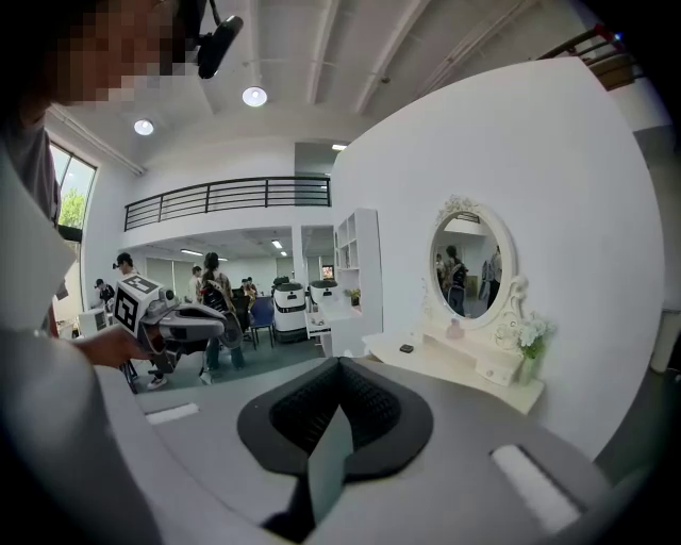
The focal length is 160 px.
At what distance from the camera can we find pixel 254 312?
2.704 metres

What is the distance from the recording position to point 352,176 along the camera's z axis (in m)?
2.269

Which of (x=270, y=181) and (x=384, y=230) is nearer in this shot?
(x=384, y=230)

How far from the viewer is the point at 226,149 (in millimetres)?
3123

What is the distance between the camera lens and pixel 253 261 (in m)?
5.263

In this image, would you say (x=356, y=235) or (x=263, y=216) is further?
(x=263, y=216)

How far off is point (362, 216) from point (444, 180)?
3.167 ft

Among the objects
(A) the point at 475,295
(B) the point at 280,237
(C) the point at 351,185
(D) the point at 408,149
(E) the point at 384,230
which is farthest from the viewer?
(B) the point at 280,237

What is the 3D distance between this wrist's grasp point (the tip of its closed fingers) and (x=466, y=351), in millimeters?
843

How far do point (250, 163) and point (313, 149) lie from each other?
181.6 cm

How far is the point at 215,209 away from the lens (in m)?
3.094

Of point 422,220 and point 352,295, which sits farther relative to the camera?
point 352,295

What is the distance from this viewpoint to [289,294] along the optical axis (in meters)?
2.712

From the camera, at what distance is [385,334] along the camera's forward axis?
112.7cm

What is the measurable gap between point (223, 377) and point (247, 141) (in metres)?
5.362

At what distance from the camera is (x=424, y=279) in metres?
1.043

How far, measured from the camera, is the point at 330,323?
1579 mm

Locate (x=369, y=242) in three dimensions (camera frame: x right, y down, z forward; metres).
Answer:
(0.318, -0.351, 1.676)

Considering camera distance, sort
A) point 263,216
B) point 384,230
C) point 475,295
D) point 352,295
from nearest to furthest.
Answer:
1. point 475,295
2. point 384,230
3. point 352,295
4. point 263,216

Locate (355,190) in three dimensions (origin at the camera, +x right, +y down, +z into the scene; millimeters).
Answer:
(233, -1247, 2183)

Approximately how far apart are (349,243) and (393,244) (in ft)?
2.023

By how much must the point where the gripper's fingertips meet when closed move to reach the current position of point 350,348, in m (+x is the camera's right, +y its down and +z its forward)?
(0.121, 0.737, 1.523)

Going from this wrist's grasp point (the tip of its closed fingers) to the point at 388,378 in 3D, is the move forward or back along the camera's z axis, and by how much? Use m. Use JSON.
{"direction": "back", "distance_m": 0.035}

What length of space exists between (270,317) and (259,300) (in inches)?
15.77

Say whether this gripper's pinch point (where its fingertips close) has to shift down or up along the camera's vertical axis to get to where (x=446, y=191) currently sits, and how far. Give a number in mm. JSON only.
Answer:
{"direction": "up", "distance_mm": 542}

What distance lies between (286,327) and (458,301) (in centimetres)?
255.7

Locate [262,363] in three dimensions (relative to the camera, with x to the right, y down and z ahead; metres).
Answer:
(-1.108, 1.264, 1.990)
